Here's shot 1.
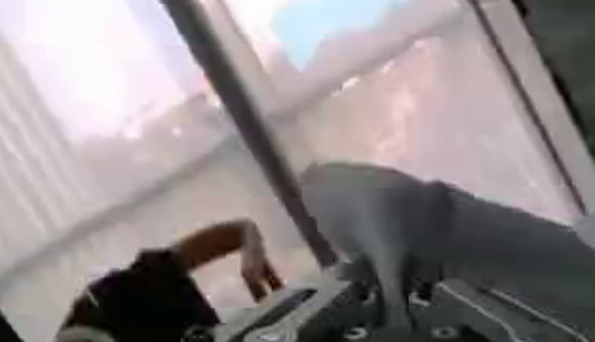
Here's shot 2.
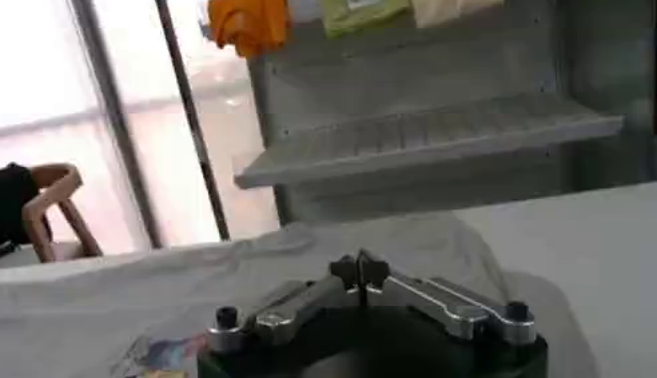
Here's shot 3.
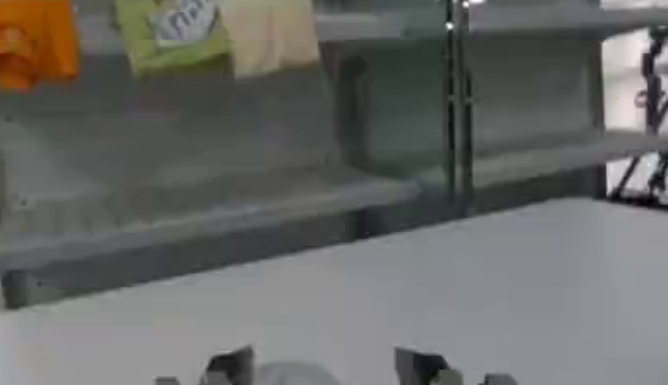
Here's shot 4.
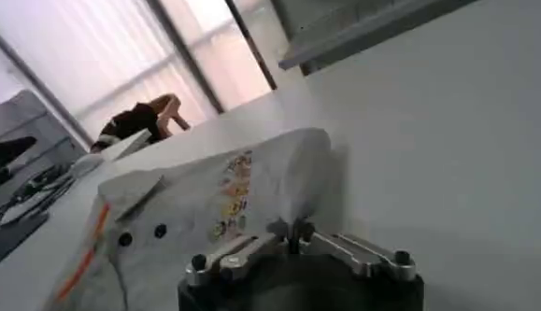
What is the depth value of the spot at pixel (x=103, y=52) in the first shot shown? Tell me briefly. The spot at pixel (x=103, y=52) in the first shot shown sits about 1.83 m away.
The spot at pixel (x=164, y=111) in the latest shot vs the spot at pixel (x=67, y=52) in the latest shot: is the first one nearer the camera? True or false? true
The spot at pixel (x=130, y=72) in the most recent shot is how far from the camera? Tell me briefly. That's 2.08 m.
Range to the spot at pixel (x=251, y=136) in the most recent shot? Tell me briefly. It's about 0.46 m away.
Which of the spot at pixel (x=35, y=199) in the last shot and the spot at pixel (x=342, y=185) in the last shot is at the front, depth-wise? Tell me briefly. The closer one is the spot at pixel (x=342, y=185) in the last shot.
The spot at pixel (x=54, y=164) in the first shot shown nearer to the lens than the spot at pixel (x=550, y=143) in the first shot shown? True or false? false
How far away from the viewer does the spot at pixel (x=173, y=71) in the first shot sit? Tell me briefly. It's about 1.81 m away.
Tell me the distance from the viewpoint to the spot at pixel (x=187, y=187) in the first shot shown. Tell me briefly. I'd estimate 1.92 m.
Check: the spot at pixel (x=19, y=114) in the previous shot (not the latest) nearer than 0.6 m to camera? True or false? false
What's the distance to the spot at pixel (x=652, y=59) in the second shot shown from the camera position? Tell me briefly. It's 0.79 m away.
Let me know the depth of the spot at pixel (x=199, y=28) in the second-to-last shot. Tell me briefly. Roughly 1.06 m.
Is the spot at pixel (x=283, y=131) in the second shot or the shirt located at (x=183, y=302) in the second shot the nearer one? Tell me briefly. The shirt located at (x=183, y=302) in the second shot is nearer the lens.
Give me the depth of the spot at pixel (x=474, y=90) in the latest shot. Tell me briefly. About 0.27 m.
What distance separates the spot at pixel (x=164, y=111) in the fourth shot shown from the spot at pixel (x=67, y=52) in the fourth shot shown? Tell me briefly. It comes to 1.05 m.
